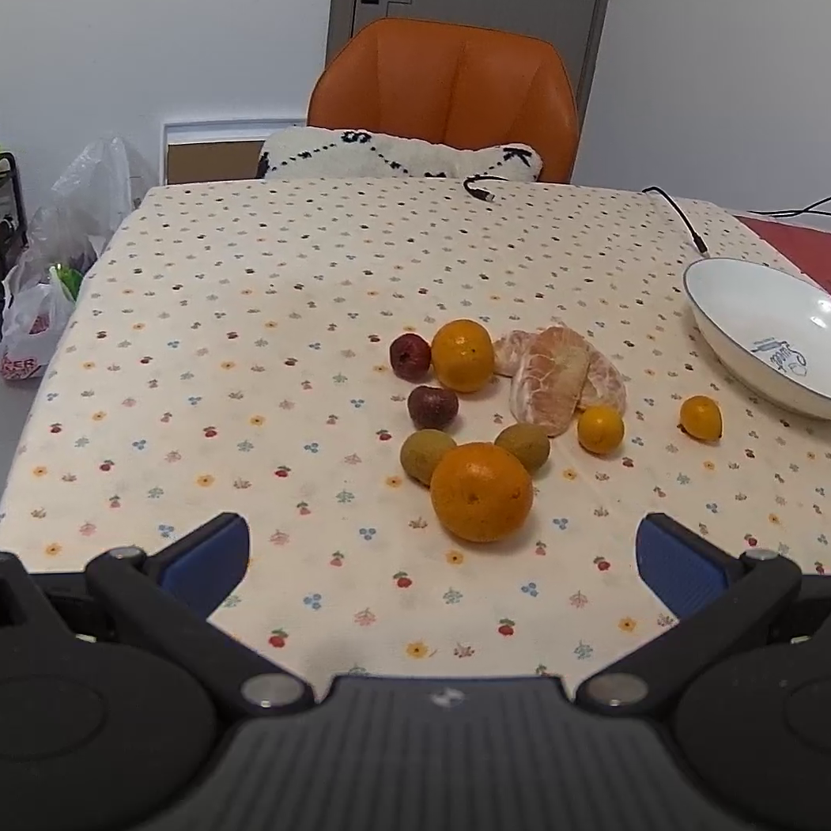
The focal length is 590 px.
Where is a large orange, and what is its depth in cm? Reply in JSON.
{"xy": [481, 487], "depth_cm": 23.7}
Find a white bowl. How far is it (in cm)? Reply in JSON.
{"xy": [797, 345], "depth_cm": 43.8}
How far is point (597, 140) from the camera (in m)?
1.812
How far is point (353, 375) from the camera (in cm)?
33.7
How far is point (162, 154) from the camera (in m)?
1.511
